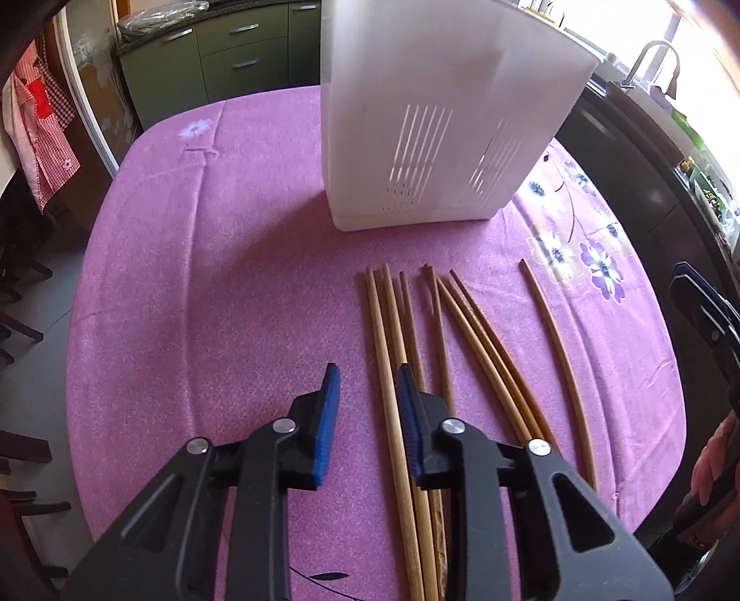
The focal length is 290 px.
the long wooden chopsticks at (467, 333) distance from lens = 163 millimetres.
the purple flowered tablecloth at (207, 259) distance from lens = 167 millimetres.
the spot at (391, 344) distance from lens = 158 millimetres.
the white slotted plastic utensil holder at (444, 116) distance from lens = 109 millimetres.
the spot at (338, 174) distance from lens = 137 millimetres.
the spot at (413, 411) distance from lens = 85 millimetres.
